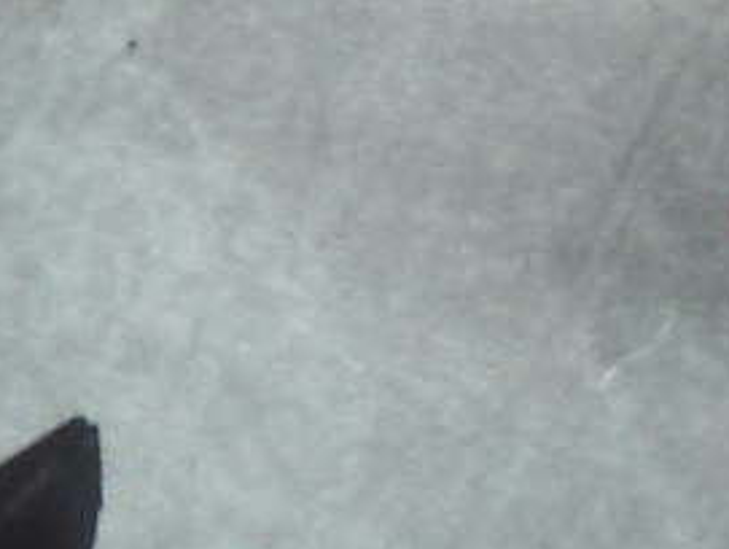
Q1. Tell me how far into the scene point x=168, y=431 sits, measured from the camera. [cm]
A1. approximately 29.3cm

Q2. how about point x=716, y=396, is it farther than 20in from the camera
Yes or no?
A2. no

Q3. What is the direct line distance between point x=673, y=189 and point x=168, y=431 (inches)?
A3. approximately 5.1in

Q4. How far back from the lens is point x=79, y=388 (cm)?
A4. approximately 30.2cm

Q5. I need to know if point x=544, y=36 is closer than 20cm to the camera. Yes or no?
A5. no

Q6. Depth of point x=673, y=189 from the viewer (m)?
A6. approximately 0.263m

